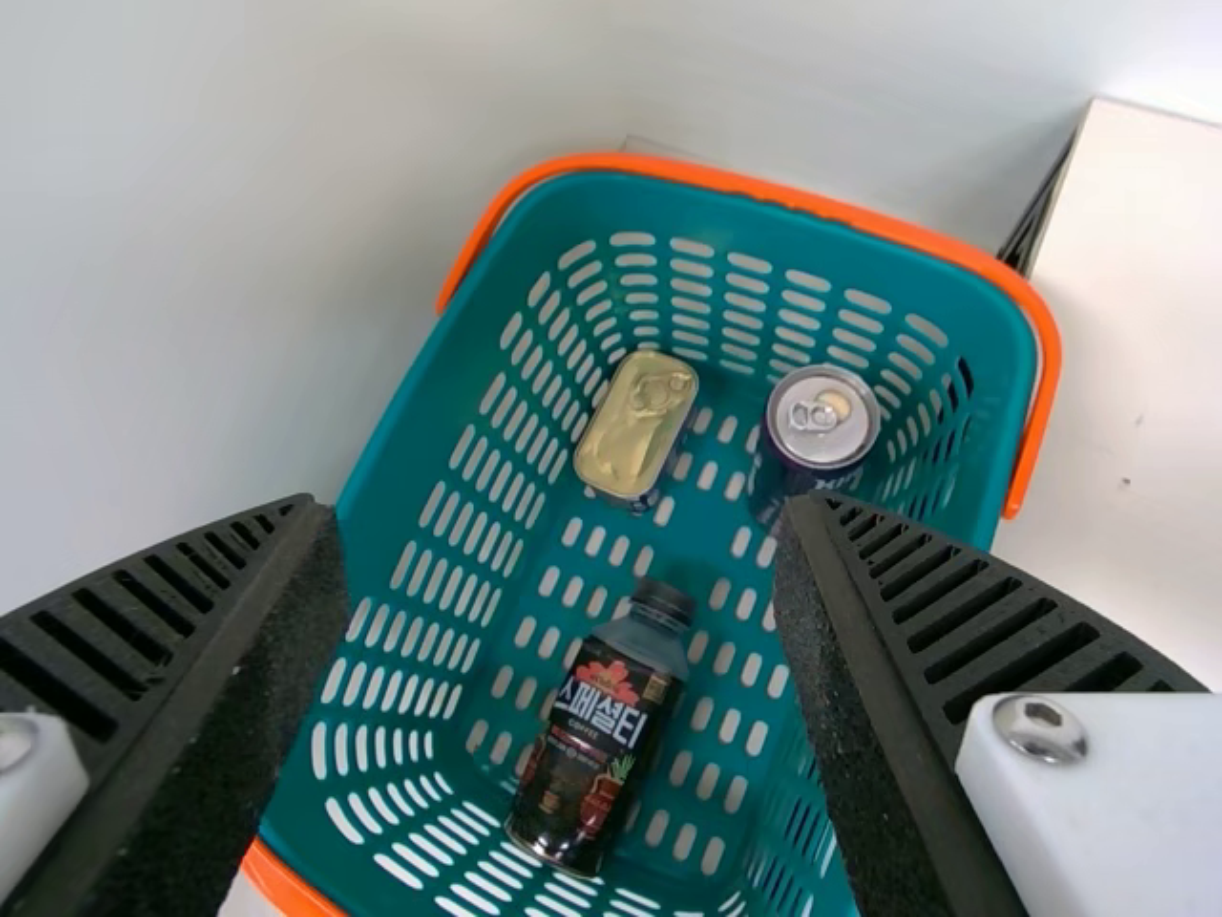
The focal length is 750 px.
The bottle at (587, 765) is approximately 61 mm in width.
